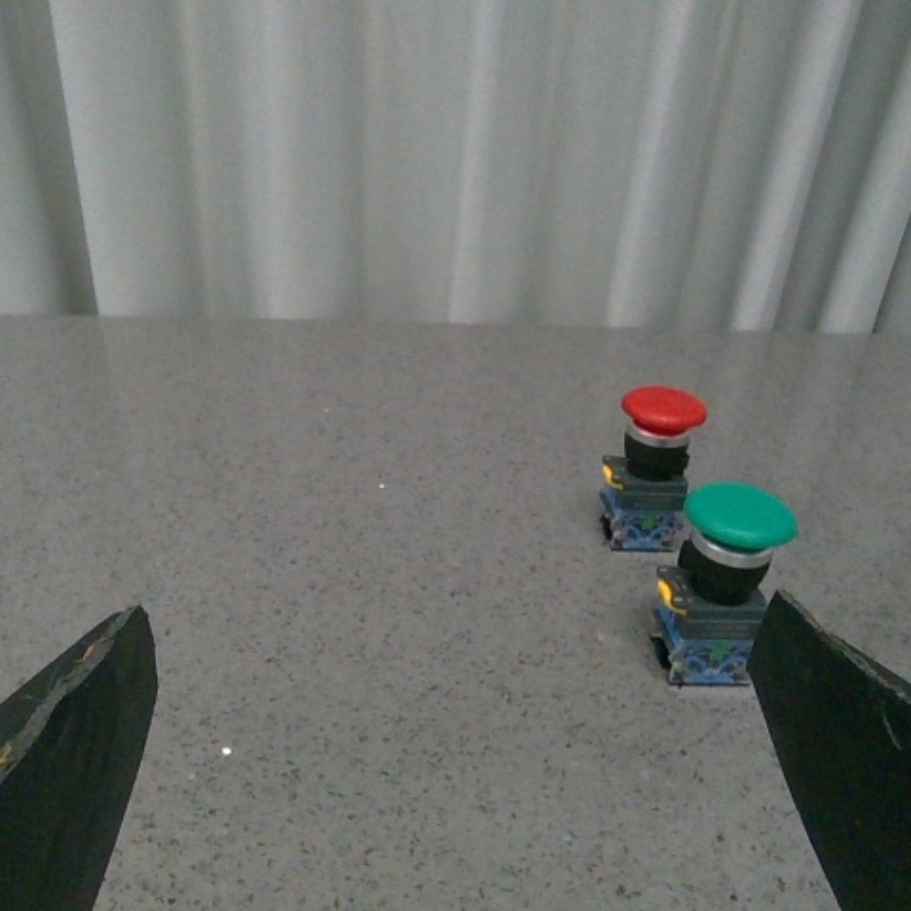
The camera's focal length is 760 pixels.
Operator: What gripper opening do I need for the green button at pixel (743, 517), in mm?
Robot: I'd put it at 36 mm.
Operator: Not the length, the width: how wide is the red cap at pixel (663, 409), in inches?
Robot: I'd say 1.4 in.
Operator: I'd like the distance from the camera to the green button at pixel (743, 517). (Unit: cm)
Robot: Estimated at 26.6 cm.
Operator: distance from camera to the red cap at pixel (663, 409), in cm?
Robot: Its depth is about 34.6 cm.
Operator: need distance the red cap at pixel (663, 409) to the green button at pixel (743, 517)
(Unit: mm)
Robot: It's about 91 mm.
